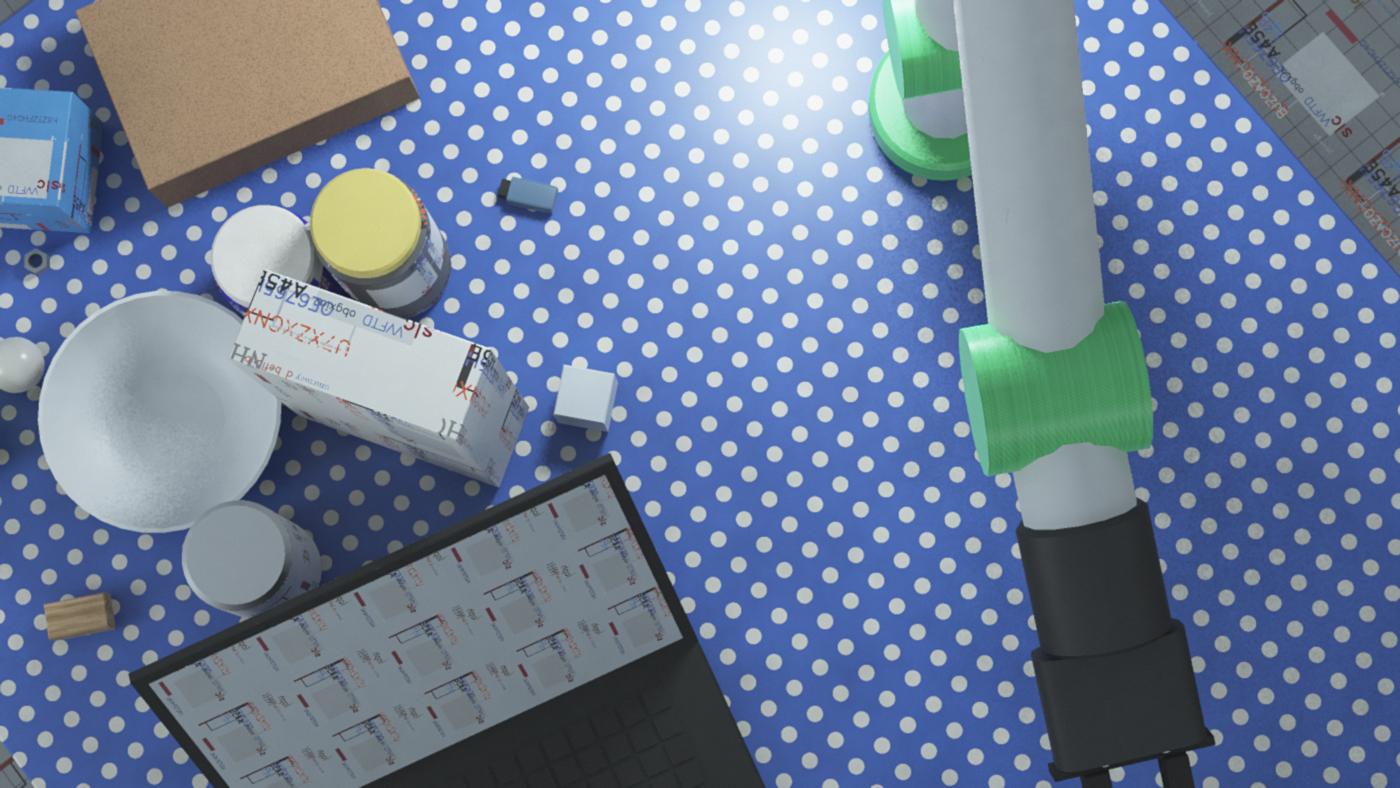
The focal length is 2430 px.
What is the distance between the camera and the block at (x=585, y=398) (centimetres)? 169 cm
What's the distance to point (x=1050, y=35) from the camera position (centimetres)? 125 cm
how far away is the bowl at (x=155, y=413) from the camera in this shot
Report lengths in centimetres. 174 cm
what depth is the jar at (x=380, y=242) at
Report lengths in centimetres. 161 cm
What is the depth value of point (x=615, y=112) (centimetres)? 177 cm
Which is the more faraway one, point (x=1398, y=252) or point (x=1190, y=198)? point (x=1398, y=252)
